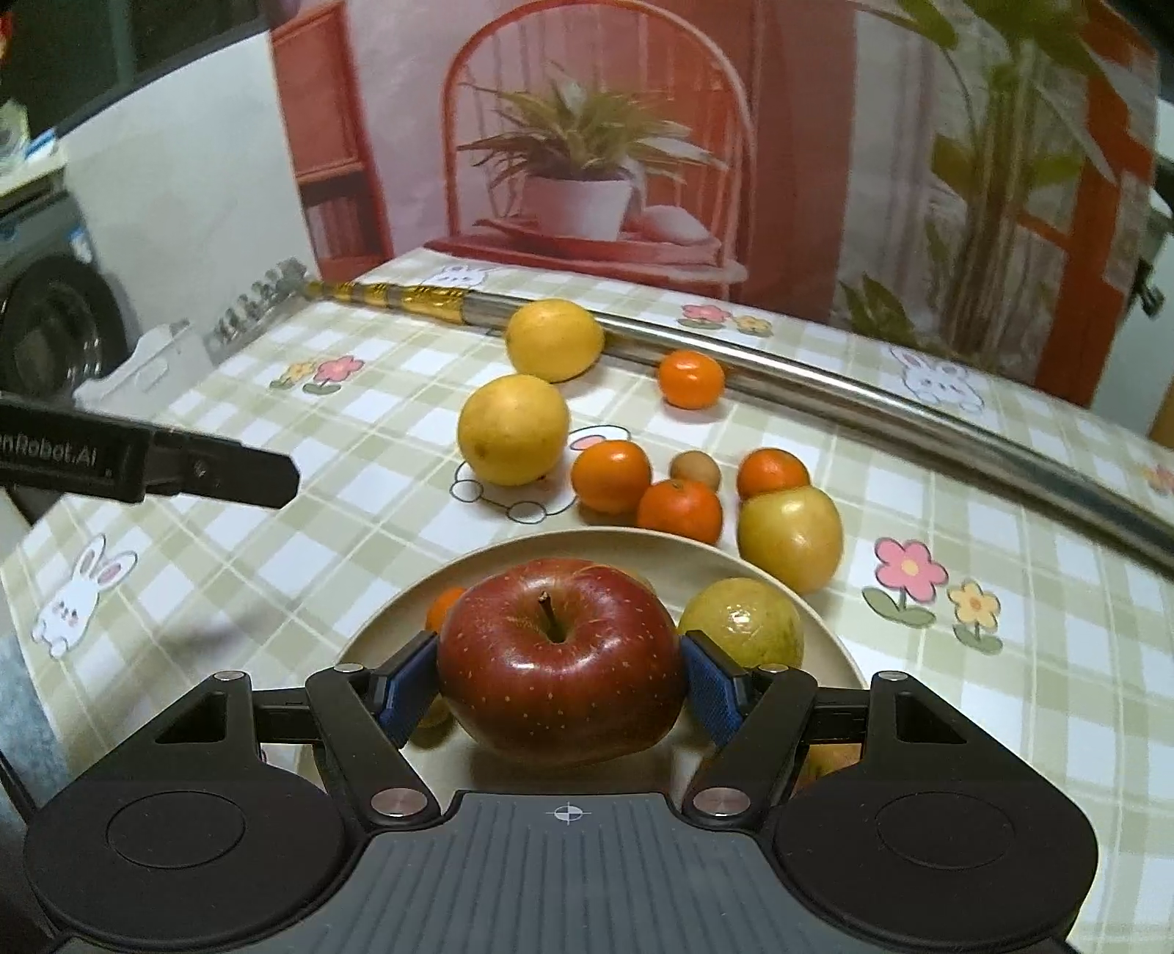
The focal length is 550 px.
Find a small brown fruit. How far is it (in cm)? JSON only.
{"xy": [694, 470], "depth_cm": 25.8}
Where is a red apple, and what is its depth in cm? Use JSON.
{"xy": [562, 661], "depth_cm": 11.5}
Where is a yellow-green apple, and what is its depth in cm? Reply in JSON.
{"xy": [791, 538], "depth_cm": 20.5}
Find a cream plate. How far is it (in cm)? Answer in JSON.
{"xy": [588, 540], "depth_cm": 23.0}
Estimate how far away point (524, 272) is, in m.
0.52
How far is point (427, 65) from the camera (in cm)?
53.6
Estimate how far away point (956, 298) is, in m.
0.48
